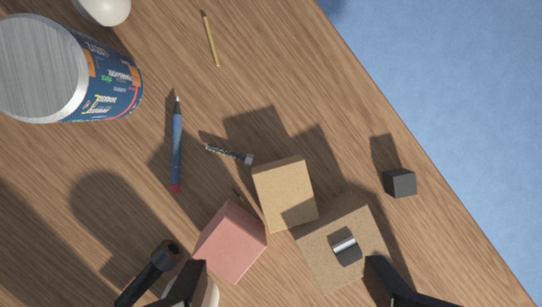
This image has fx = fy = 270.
Only counting the approach direction, the block at [399, 183] is forward of the fingertip plane by 6.3 inches.
Only counting the approach direction, the pen at [176, 148] is forward of the fingertip plane by 6.5 inches.
Only counting the approach direction, the plug at [348, 252] is forward of the fingertip plane by 4.7 inches.
Only counting the approach direction, the bolt at [226, 152] is forward of the fingertip plane by 6.7 inches.
Only counting the approach direction, the bolt at [239, 196] is forward of the fingertip plane by 6.8 inches.
Only counting the approach direction, the box at [334, 230] is forward of the fingertip plane by 5.1 inches.
When the point at [321, 36] and the cube at [231, 242] are compared by distance to the fingertips, the closer is the cube at [231, 242].
